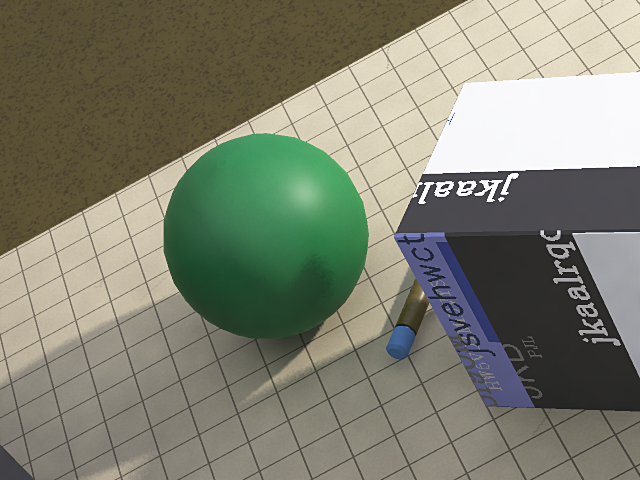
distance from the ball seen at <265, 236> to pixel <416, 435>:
7.7 centimetres.
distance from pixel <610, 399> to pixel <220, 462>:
13.3 centimetres.
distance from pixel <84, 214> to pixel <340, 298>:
15.9 centimetres.
